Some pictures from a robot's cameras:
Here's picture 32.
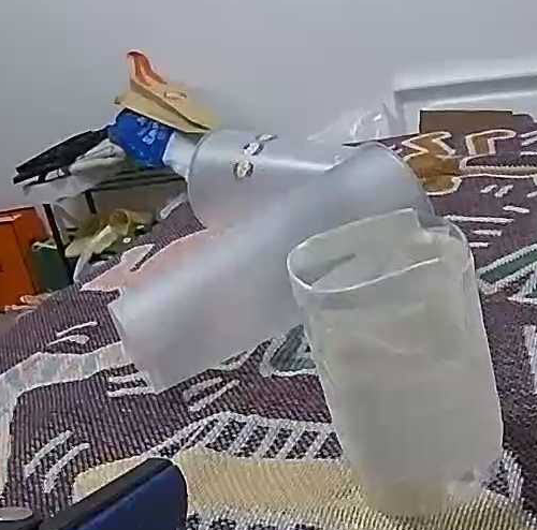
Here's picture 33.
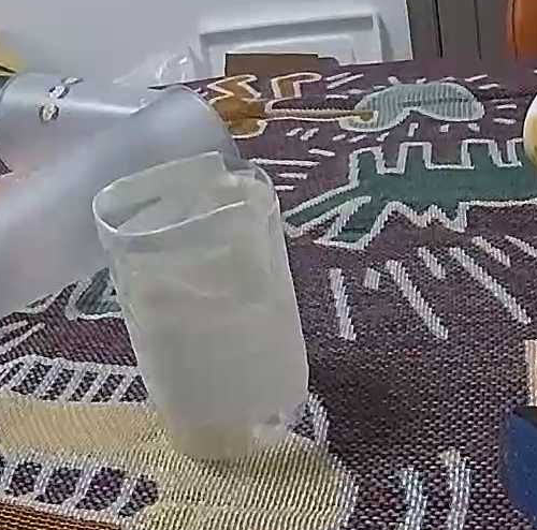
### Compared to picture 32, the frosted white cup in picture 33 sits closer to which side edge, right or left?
left

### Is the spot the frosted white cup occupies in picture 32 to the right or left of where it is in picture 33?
right

